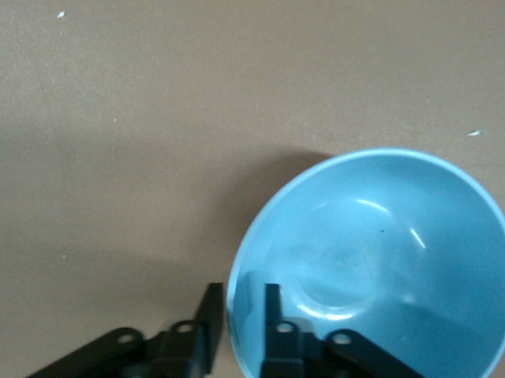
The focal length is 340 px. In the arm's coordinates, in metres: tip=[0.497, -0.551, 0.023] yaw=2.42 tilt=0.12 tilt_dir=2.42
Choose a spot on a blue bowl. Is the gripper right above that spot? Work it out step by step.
Blue bowl: at (384, 244)
Going straight down, the gripper lands at: (242, 316)
Offset right in the image: about 0.077 m
Offset up in the image: about 0.031 m
Image right, in the arm's axes = (cos(yaw), sin(yaw)) = (cos(2.42), sin(2.42)) = (-0.751, 0.661)
Image up, in the arm's axes = (-sin(yaw), cos(yaw)) = (-0.661, -0.751)
Move = offset right * image right + offset up * image up = 0.077 * (-0.751, 0.661) + 0.031 * (-0.661, -0.751) = (-0.078, 0.028) m
Target = tip + move = (0.497, -0.551) + (-0.078, 0.028) = (0.419, -0.523) m
Length of the move = sqrt((-0.078)^2 + 0.028^2) = 0.083 m
Lined up (within 0.02 m)? 0.083 >= 0.02, so no
